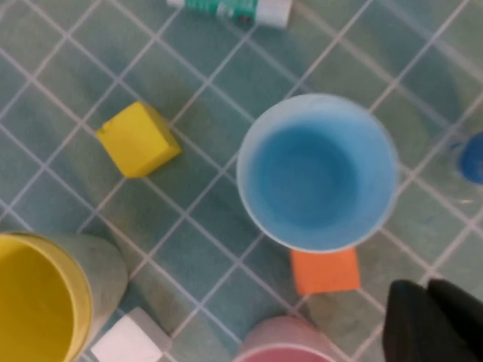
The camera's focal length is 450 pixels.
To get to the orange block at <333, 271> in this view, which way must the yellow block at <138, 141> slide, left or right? right
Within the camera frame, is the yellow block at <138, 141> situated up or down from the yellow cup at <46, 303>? up
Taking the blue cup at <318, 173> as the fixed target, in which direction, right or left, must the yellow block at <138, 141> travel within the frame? right
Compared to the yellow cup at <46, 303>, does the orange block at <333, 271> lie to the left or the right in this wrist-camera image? right
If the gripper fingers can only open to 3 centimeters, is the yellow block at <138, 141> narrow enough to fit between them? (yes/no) no
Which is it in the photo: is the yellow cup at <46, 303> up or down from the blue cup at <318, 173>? down
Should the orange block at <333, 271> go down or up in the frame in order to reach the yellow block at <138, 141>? up
